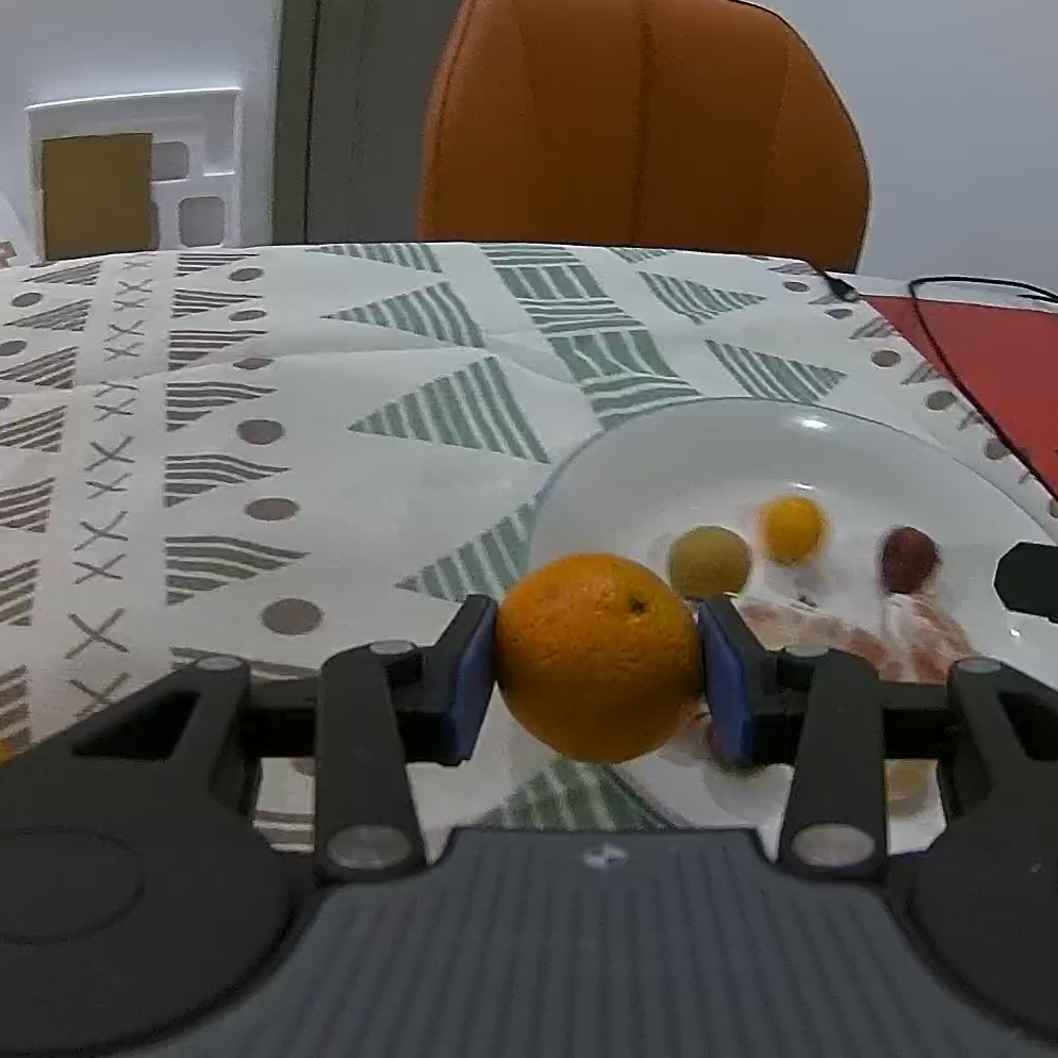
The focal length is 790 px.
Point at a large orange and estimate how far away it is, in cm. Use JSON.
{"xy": [596, 645], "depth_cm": 13.4}
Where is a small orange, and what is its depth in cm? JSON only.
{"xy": [791, 525], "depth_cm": 26.7}
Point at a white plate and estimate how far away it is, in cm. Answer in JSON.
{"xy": [666, 472], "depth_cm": 27.7}
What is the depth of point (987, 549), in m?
0.278
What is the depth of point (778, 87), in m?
0.743
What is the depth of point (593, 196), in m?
0.710
